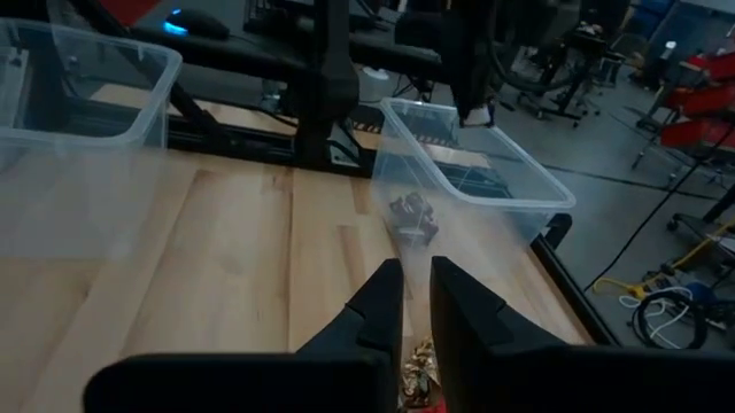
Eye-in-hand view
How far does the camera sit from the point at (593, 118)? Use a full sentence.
Seen from the camera, the point at (593, 118) lies at a depth of 4.90 m.
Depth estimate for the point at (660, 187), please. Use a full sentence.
Measured from the camera, the point at (660, 187) is 3.58 m away.
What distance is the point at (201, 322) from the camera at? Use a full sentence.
The camera depth at the point at (201, 322) is 0.35 m.
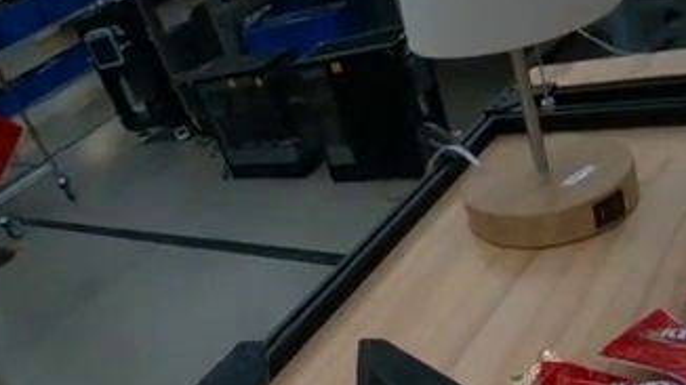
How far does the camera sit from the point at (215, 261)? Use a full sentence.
Seen from the camera, the point at (215, 261) lies at a depth of 2.64 m.
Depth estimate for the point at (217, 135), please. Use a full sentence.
Measured from the camera, the point at (217, 135) is 3.35 m away.
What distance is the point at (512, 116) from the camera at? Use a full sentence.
The camera depth at the point at (512, 116) is 0.78 m.
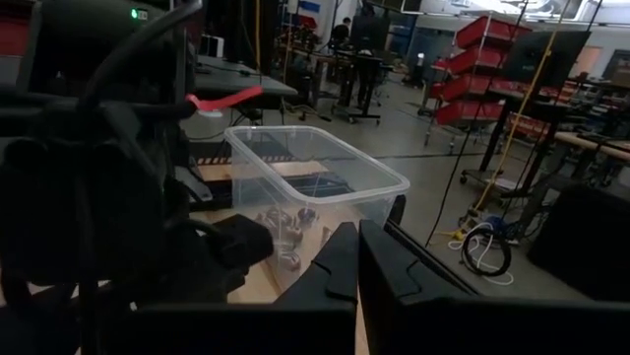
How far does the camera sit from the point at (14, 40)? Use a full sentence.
Seen from the camera, the point at (14, 40) lies at a depth of 1.81 m.
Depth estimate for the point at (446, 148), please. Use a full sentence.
Measured from the camera, the point at (446, 148) is 4.28 m away.
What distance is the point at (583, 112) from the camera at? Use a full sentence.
The camera depth at the point at (583, 112) is 2.44 m.
